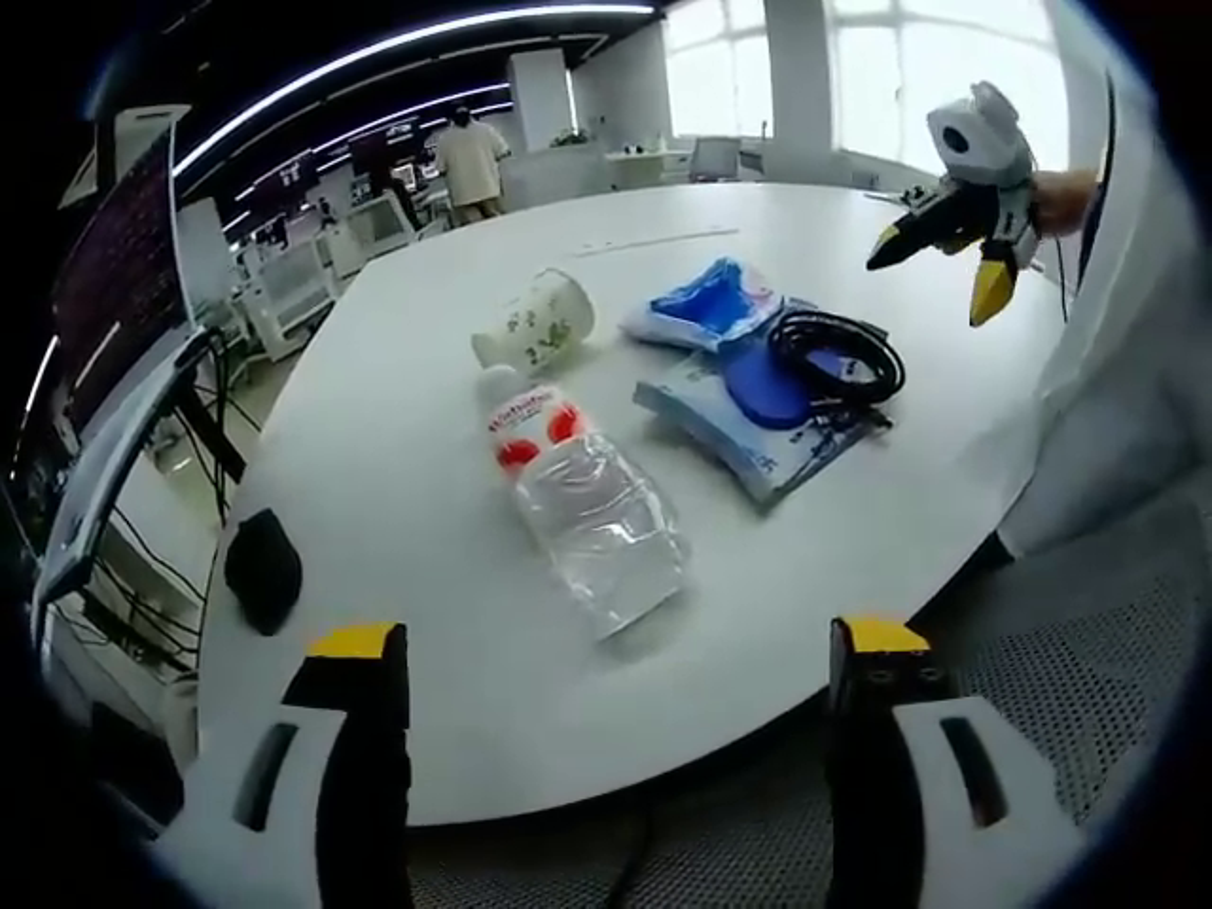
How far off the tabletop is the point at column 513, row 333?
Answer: ~4.9 cm.
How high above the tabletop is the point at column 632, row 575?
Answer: ~2.3 cm.
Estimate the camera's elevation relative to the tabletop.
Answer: ~17.2 cm.
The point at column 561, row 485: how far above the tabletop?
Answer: ~4.8 cm.
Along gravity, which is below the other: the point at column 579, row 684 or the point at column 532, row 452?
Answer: The point at column 579, row 684.
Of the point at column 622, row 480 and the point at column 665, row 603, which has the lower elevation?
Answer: The point at column 665, row 603.
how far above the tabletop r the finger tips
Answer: ~4.9 cm.
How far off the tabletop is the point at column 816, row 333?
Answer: ~2.2 cm.
